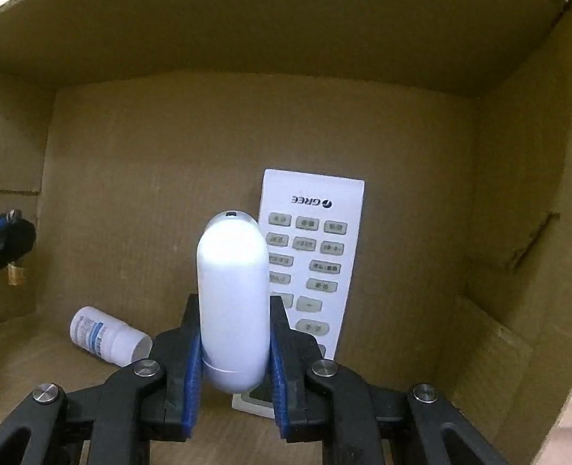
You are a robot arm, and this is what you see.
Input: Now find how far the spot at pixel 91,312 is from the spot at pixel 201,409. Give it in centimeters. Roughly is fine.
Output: Somewhere around 9 centimeters.
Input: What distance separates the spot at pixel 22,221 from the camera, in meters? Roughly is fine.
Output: 0.13 meters or so.
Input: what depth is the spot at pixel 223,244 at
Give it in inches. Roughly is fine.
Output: About 3 inches.
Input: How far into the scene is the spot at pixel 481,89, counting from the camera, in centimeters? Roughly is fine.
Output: The camera is 12 centimeters from the spot at pixel 481,89.
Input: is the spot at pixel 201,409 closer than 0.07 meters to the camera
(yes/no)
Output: no
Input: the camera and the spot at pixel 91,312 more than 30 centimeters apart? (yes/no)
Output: no
